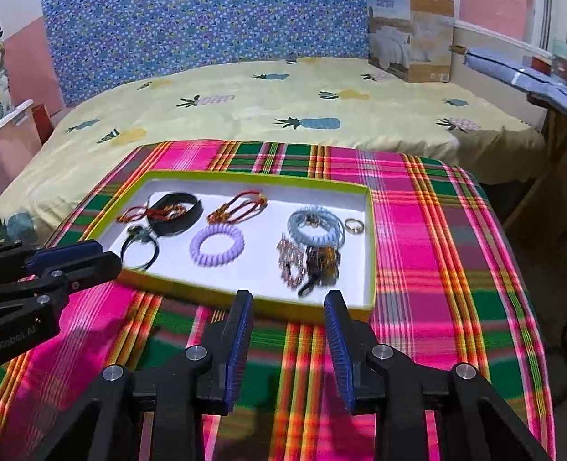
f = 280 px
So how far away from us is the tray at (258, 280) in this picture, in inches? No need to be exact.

10 in

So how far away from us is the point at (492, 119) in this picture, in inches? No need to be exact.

30 in

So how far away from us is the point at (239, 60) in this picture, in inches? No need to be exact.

48 in

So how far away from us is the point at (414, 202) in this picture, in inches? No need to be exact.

12 in

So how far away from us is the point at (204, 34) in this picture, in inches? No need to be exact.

43 in

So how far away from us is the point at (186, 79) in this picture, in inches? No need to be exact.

43 in

